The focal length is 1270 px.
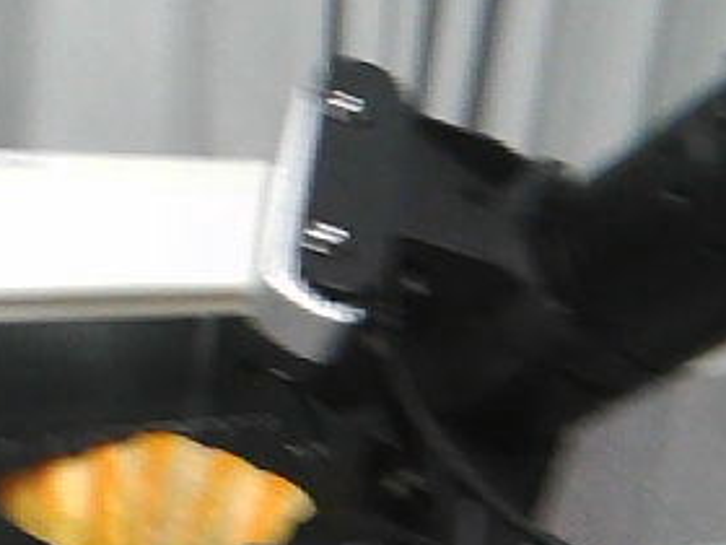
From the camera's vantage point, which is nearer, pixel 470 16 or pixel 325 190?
pixel 325 190

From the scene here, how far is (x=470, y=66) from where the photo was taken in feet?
3.045

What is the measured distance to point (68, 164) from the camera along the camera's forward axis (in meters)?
0.647

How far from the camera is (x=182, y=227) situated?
1.867ft

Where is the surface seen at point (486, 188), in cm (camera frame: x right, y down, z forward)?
(3.1, -2.1, 32.6)

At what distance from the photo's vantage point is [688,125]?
0.308 metres

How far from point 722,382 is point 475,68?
1.299 ft

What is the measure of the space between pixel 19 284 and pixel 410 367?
0.185 m

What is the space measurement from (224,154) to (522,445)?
540 millimetres

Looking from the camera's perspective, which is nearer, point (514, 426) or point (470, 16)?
point (514, 426)

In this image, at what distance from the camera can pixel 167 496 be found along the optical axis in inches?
20.05

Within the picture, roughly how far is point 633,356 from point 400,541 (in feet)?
0.275

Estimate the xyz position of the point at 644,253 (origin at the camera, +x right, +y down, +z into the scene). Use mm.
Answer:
(67, -5, 307)

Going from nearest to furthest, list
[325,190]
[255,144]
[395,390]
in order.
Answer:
1. [325,190]
2. [395,390]
3. [255,144]

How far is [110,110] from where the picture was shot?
0.790 m

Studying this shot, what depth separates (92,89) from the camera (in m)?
0.782

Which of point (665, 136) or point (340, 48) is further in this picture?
point (340, 48)

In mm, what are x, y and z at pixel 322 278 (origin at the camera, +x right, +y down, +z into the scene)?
(-9, 1, 292)

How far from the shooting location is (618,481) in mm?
901

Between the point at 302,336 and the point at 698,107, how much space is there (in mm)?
110

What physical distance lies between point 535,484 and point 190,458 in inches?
8.61

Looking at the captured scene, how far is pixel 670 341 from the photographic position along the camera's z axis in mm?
313

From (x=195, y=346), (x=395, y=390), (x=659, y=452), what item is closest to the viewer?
(x=395, y=390)
